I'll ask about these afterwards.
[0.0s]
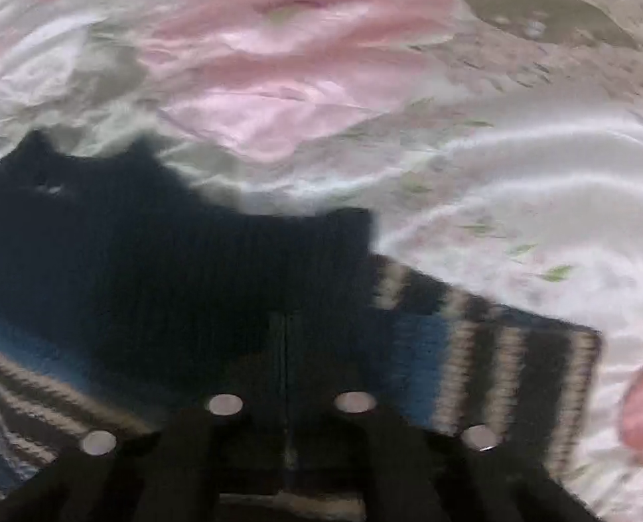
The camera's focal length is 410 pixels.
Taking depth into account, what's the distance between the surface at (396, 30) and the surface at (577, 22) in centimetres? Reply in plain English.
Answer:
11.9 cm
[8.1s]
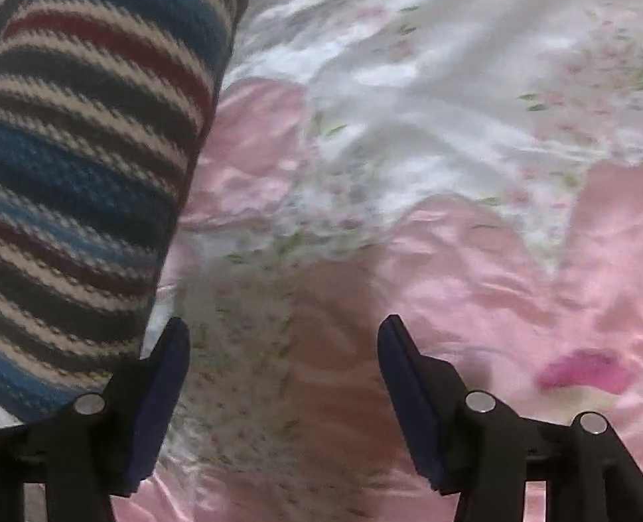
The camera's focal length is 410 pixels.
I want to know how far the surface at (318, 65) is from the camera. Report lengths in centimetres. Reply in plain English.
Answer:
About 18.2 cm.
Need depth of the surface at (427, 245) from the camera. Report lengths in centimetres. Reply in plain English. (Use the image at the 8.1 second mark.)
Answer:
I'd say 14.7 cm.
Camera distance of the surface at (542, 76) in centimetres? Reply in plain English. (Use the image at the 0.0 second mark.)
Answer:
It's roughly 17.8 cm from the lens.
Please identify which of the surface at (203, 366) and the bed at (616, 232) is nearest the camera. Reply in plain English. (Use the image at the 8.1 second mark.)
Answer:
The nearer one is the bed at (616, 232).
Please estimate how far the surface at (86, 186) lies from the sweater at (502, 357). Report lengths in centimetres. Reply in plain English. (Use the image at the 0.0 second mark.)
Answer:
I get 24.3 cm.
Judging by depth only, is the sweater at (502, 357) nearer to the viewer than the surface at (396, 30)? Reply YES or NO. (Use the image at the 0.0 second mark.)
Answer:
YES
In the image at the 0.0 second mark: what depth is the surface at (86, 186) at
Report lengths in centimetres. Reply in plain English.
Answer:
Approximately 22.3 cm.
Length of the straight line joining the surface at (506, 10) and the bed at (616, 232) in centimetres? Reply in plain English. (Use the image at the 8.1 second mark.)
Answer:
It comes to 10.3 cm.
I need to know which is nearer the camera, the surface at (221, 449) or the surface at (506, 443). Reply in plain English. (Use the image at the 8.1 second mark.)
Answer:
The surface at (506, 443) is nearer.
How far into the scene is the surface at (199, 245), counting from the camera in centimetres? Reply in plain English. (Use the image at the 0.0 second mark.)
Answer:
Looks like 18.6 cm.
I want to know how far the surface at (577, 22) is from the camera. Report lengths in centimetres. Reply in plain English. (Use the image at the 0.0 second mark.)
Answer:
Depth: 18.1 cm.
